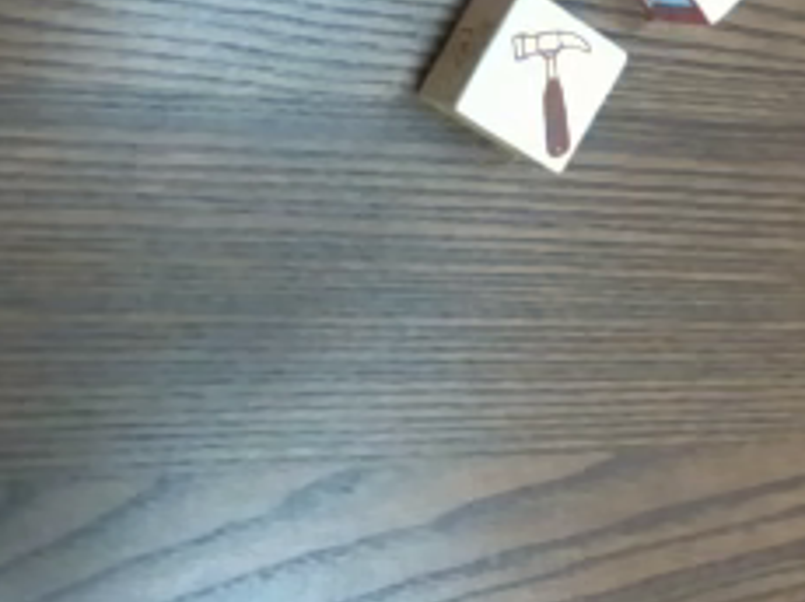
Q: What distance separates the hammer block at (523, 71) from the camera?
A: 24.0 cm
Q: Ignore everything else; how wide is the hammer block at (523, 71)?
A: 3.6 cm
